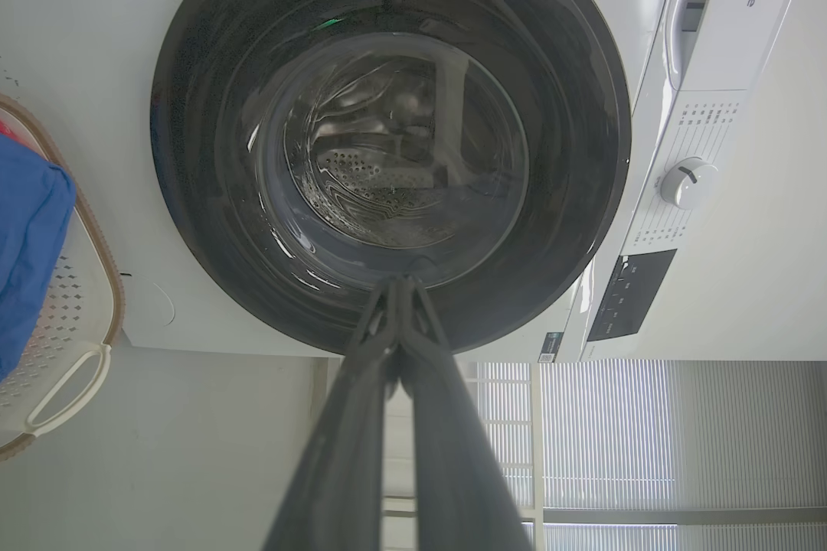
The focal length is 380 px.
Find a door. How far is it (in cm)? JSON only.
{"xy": [207, 191], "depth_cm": 42.2}
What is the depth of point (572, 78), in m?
0.347
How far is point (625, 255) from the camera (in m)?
0.487
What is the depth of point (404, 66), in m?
0.394
